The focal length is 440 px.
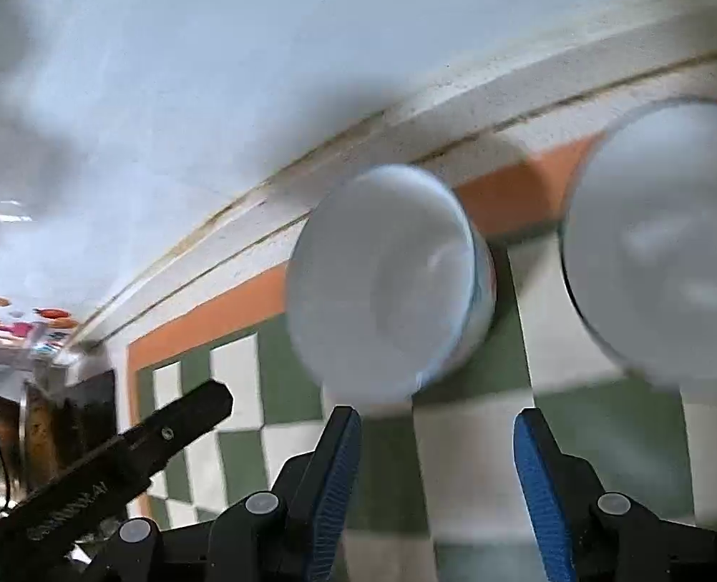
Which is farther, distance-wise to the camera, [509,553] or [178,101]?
[178,101]

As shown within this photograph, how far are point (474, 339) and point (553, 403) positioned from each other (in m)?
0.053

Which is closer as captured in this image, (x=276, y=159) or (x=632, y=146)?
(x=632, y=146)

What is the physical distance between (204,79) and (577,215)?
206 millimetres

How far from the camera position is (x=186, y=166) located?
11.66 inches

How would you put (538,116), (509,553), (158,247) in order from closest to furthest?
(509,553) → (538,116) → (158,247)

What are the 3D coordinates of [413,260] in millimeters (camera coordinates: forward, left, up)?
(259, -32, 18)

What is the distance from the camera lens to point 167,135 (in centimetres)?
26.0

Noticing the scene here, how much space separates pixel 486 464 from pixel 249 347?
232 millimetres

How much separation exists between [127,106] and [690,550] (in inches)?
12.15

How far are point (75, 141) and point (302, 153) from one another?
165 millimetres

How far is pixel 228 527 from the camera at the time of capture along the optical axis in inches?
2.66

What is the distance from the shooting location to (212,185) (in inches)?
12.91

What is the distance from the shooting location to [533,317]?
218mm

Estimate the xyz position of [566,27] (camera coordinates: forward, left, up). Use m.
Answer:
(0.185, -0.103, 0.143)

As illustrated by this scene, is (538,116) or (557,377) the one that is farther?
(538,116)

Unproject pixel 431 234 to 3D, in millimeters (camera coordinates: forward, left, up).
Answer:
(247, -41, 32)

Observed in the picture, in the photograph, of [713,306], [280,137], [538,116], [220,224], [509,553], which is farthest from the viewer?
[220,224]

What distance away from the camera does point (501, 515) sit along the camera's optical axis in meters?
0.210

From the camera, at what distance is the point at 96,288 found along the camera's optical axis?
50.1cm

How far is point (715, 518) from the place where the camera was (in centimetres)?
13.5

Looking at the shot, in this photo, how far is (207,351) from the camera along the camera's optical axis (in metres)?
0.427

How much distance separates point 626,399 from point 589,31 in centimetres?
19.3
